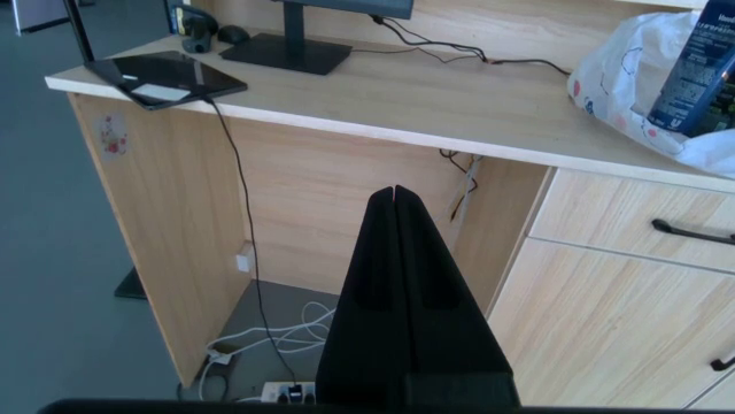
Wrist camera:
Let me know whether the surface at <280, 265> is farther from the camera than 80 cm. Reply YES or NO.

YES

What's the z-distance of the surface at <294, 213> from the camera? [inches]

The camera is 49.8 in from the surface at <294, 213>.

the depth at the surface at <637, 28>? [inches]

I'd say 22.9 in.

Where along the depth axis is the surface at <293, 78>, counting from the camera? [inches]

Somewhere near 26.3 in.

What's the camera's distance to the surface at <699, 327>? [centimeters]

I'd estimate 67.7 cm.

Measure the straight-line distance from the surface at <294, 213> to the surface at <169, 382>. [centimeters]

Looks like 66.4 cm.

